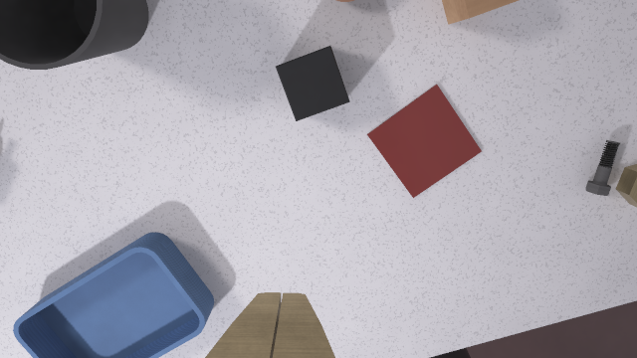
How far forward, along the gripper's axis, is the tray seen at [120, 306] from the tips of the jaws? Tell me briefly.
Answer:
About 217 mm along the axis.
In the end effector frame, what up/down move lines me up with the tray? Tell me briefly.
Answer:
Around 138 mm down, I think.
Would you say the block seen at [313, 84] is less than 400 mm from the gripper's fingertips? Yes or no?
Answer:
Yes
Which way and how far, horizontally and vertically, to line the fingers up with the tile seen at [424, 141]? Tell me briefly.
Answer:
95 mm right and 8 mm up, roughly.
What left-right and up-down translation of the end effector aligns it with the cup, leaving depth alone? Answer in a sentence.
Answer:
I'd say 165 mm left and 90 mm up.
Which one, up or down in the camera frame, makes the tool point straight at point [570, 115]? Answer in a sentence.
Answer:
It has to go up to point at point [570, 115].
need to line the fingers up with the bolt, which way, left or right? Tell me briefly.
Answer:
Right, no doubt.
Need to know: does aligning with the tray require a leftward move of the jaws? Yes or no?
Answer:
Yes
